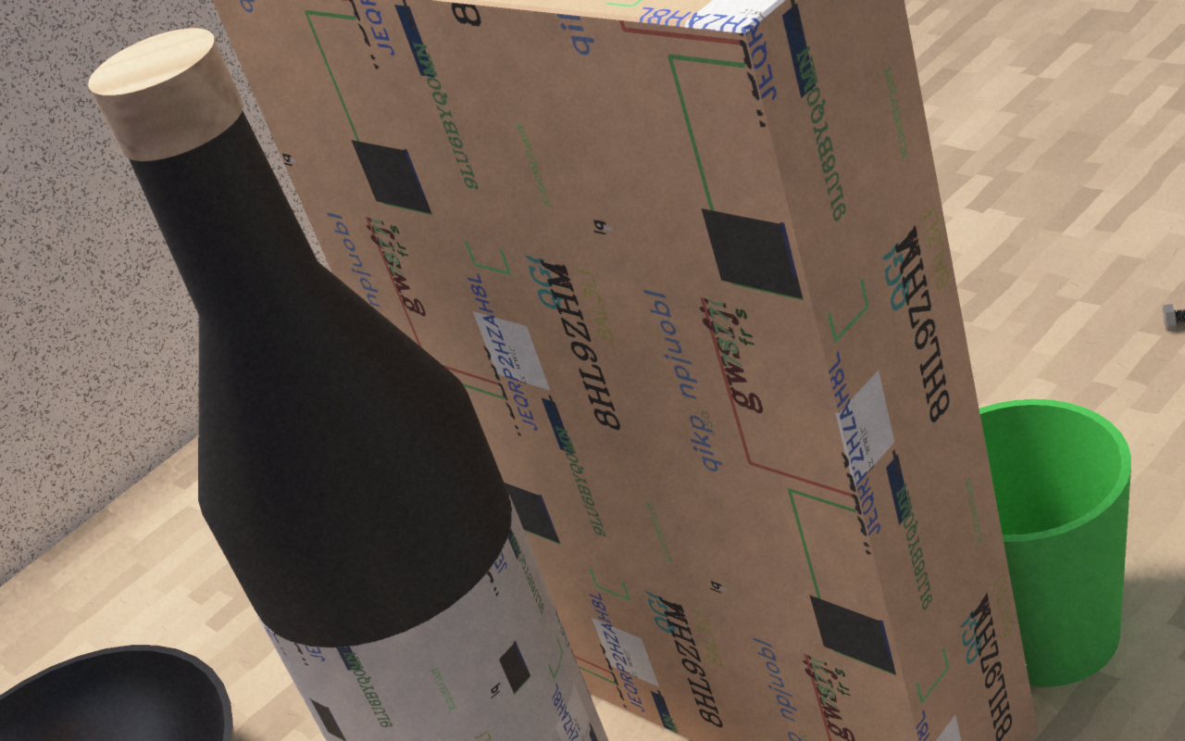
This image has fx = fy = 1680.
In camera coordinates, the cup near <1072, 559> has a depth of 50.8 centimetres.
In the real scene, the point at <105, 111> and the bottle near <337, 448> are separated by 9.6 centimetres, point to point.
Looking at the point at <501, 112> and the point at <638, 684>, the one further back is the point at <638, 684>.
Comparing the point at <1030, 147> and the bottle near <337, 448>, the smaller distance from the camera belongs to the bottle near <337, 448>.
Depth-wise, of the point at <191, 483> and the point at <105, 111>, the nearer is the point at <105, 111>.
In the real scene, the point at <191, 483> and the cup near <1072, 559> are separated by 43.2 centimetres, point to point.
